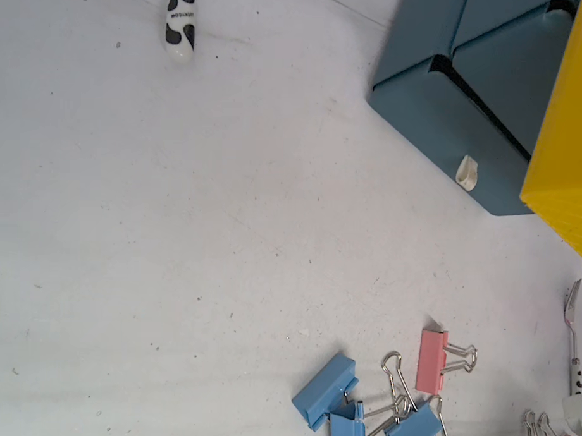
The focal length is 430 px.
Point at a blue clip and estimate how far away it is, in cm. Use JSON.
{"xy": [322, 393], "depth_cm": 30.4}
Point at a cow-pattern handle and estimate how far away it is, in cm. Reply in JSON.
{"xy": [179, 16], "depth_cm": 23.8}
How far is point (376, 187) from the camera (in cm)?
34.2
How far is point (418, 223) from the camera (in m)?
0.371
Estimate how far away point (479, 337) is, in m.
0.427
